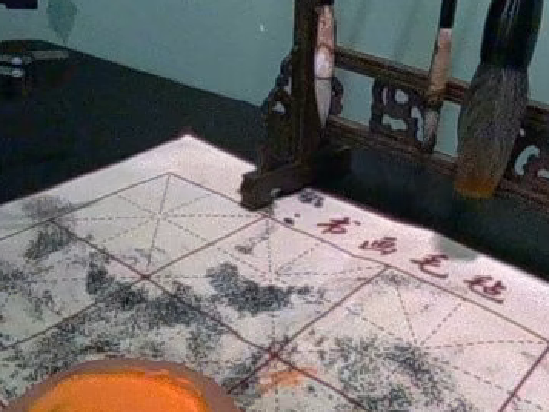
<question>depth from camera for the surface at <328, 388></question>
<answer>26.7 centimeters</answer>
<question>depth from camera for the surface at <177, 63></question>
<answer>66.1 centimeters</answer>
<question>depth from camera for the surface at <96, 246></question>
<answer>37.6 centimeters</answer>
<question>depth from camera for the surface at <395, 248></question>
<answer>36.8 centimeters</answer>
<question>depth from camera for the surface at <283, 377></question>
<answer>27.5 centimeters</answer>
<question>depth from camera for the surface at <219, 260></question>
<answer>36.1 centimeters</answer>
